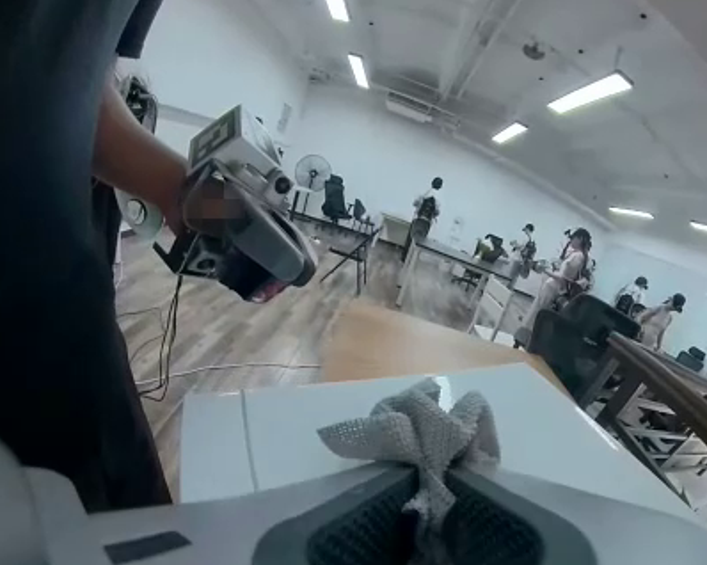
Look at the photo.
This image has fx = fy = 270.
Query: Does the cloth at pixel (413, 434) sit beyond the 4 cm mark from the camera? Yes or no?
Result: yes
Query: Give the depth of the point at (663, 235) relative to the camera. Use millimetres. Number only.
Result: 2977
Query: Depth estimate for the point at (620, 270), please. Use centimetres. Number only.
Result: 383.0
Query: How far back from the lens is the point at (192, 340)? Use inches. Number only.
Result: 67.0
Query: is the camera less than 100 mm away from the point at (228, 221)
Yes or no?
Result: no
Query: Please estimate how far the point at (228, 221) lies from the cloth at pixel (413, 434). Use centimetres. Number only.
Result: 22.0
